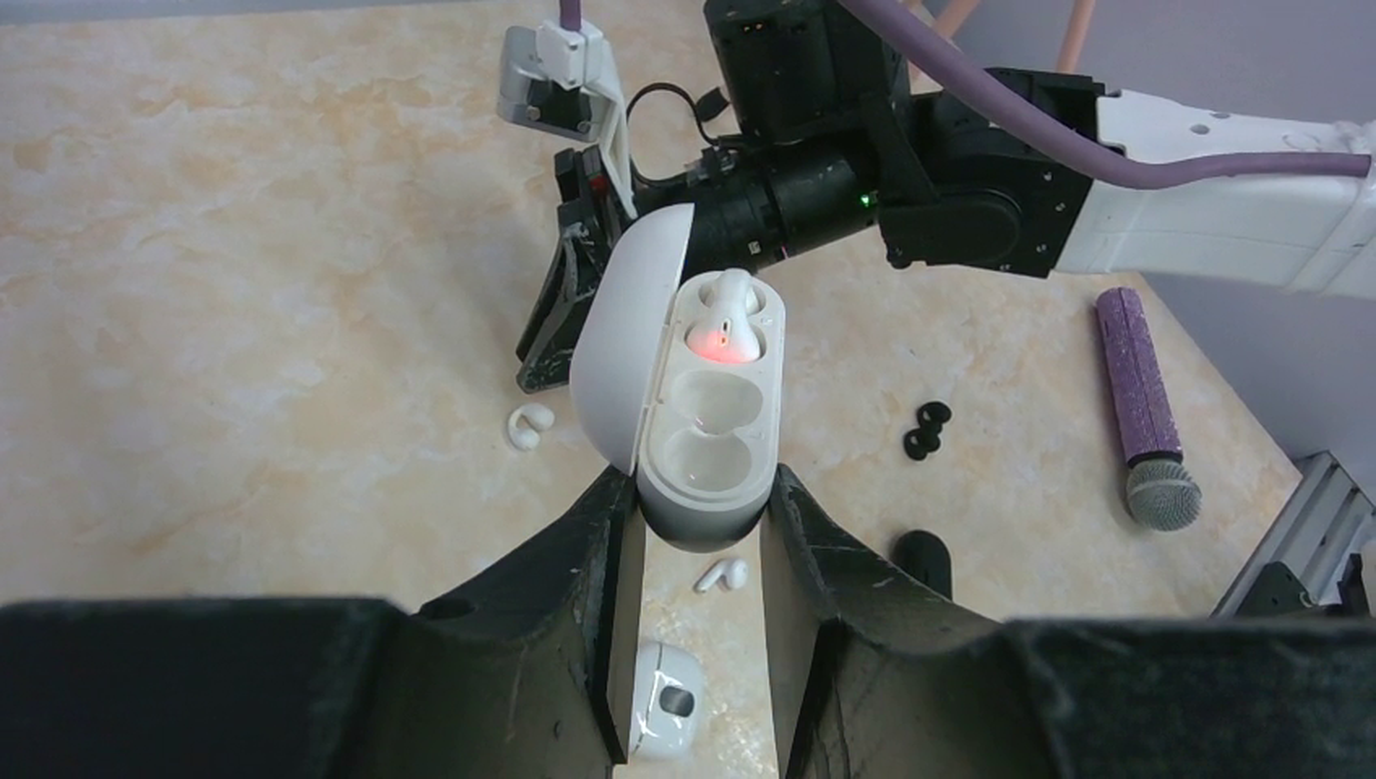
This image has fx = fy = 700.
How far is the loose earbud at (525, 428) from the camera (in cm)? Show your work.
Real size ≈ 2.9 cm
Edges: (512, 446), (543, 404)
Size in the image = √((543 − 512)² + (446 − 404)²) = 52 px
Distance from the camera = focal length × real size ÷ size in the image = 700 × 2.9 ÷ 52 = 39.0 cm
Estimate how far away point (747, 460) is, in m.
0.12
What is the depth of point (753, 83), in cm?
27.8
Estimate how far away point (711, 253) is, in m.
0.32
